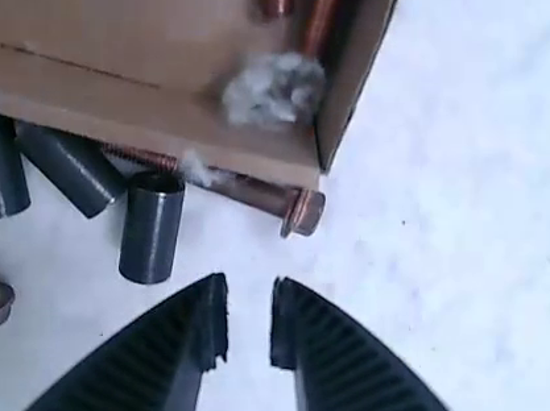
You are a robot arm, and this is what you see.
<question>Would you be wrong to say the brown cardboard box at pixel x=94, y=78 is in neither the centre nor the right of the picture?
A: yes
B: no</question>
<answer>B</answer>
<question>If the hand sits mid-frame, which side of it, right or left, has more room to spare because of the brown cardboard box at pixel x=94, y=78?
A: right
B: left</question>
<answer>A</answer>
